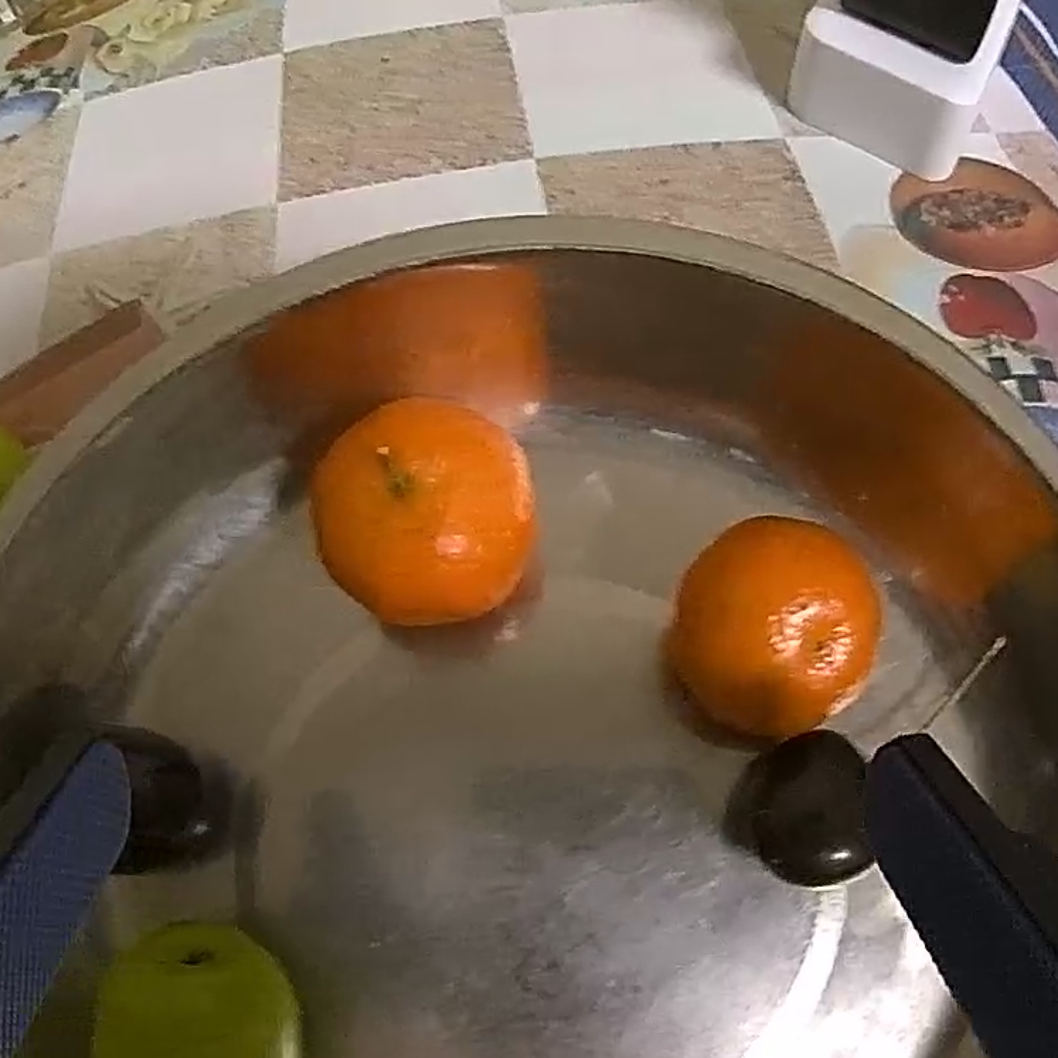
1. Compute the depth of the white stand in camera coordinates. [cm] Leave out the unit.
18.4
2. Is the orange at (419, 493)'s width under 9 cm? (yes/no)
yes
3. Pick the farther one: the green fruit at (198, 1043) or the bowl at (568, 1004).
bowl
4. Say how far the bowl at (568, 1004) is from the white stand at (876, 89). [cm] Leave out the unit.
21.5
